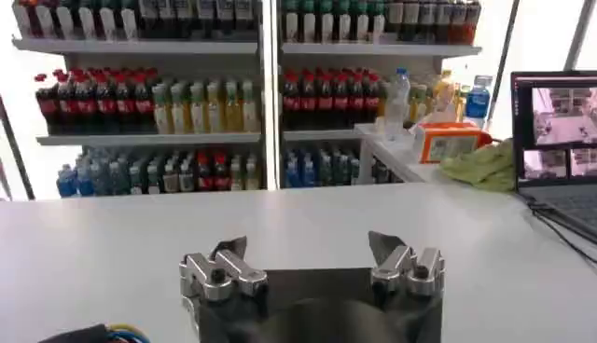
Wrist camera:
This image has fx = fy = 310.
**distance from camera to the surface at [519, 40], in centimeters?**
Approx. 196.1 centimeters.

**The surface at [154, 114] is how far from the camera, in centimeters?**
Approx. 126.3 centimeters.

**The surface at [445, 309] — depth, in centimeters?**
Approx. 34.2 centimeters.

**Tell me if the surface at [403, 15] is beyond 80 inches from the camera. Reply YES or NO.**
NO.

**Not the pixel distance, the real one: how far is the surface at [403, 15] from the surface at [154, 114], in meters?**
Approx. 1.112 meters.

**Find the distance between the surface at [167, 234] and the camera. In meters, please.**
Approx. 0.472 meters.

